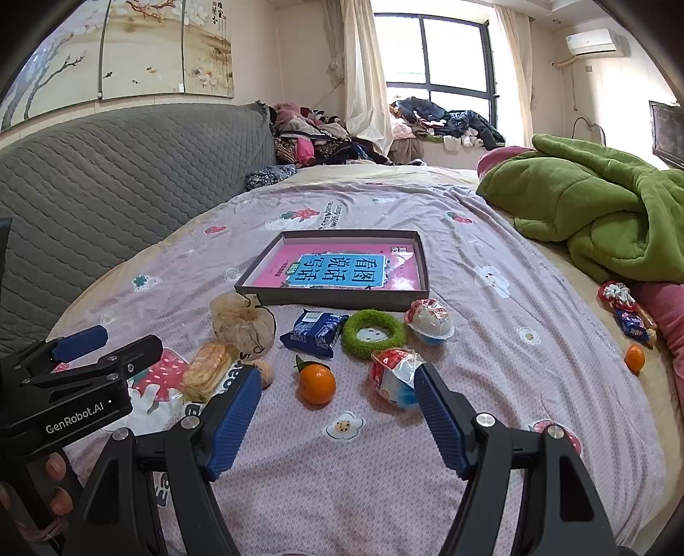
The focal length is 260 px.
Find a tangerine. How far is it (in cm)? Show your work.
Pixel: (316, 379)
Opposite edges: (317, 363), (317, 404)
Span in the image = 404 - 363 = 41 px
True span ≈ 3.9 cm
Distance from the camera = focal length · true span / span in the image = 260 · 3.9 / 41 = 24.7 cm
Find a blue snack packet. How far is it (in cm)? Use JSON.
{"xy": [314, 335], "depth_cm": 29.1}
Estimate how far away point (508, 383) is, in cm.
22.8
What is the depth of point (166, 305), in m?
0.410
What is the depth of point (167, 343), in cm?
32.4
